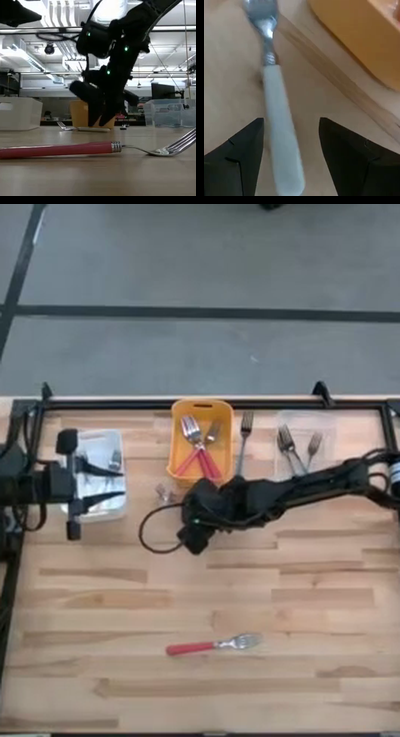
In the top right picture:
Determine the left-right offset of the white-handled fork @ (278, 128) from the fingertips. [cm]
1.1cm to the left
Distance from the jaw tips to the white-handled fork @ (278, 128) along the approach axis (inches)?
0.2in
